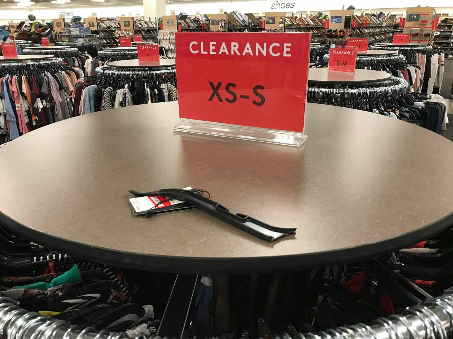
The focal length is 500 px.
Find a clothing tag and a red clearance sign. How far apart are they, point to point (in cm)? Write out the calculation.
Clothing tag: at (157, 205), depth ~ 69.1 cm
Red clearance sign: at (243, 78), depth ~ 94.1 cm
Offset in the image plane ~ 25.8 cm
Depth offset = 94.1 - 69.1 = 25.0 cm
Distance = sqrt(offset in the image plane**2 + depth offset**2) = sqrt(25.8**2 + 25.0**2) = 35.9 cm
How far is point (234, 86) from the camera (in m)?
0.953
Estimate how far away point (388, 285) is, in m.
0.827
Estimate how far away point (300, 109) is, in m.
0.911
